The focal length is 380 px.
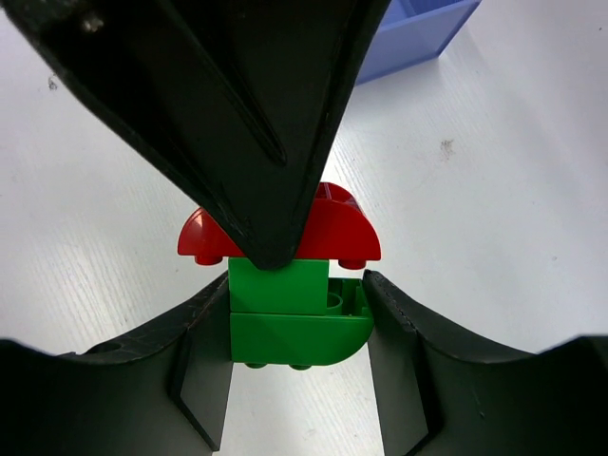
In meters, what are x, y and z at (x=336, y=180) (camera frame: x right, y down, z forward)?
(0.032, -0.041, 0.331)

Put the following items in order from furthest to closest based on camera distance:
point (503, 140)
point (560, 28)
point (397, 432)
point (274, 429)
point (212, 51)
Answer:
1. point (560, 28)
2. point (503, 140)
3. point (274, 429)
4. point (397, 432)
5. point (212, 51)

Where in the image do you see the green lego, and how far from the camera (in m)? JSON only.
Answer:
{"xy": [286, 328], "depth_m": 0.121}

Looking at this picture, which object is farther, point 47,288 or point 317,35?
point 47,288

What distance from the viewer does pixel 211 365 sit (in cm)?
10.4

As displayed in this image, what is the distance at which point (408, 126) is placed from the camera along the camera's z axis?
0.35m

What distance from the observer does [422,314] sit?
0.10m

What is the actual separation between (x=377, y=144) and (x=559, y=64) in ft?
0.71

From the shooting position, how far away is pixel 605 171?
361 mm

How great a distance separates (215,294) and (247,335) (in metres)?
0.02

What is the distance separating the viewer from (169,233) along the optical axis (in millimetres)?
307

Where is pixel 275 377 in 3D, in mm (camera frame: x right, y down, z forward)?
(-20, 119, 294)

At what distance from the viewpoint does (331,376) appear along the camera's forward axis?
299 mm

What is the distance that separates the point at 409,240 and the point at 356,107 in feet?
0.43

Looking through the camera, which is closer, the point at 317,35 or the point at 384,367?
the point at 317,35

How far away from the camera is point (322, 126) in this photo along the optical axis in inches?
3.27

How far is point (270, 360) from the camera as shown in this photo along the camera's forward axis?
125mm
